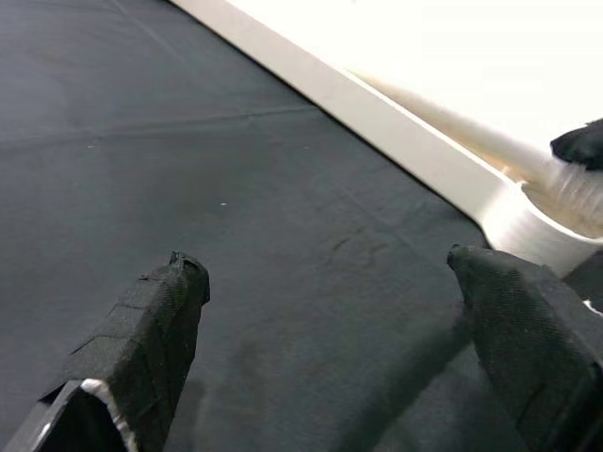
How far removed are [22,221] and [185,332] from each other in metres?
0.11

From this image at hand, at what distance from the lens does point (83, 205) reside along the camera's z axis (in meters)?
0.17

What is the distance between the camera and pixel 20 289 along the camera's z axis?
132 millimetres

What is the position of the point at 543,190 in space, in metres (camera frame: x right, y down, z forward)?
(0.146, -0.020, 0.238)

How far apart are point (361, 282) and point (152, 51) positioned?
0.27m

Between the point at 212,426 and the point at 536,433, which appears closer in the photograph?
the point at 536,433

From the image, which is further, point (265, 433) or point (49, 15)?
point (49, 15)

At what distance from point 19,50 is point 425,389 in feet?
1.03

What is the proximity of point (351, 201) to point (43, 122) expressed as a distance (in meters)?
0.18

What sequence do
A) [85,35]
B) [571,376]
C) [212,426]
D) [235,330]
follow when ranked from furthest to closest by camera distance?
[85,35] > [235,330] > [212,426] > [571,376]

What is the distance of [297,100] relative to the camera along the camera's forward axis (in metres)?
0.33

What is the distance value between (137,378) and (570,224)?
23.8 cm

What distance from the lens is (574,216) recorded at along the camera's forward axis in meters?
0.22

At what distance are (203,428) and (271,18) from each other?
0.40 m

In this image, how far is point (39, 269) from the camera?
0.456ft

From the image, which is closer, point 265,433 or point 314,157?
point 265,433

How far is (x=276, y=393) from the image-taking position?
0.432ft

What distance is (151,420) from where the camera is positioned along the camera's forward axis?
6.9cm

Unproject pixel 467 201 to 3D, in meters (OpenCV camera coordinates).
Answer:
(0.110, -0.015, 0.263)

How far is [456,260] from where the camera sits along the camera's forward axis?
10.0 centimetres

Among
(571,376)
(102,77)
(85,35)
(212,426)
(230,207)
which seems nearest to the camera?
(571,376)

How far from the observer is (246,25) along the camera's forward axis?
37.2 centimetres

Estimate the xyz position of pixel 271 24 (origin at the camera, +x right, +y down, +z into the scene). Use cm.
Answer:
(-3.3, -18.5, 35.7)
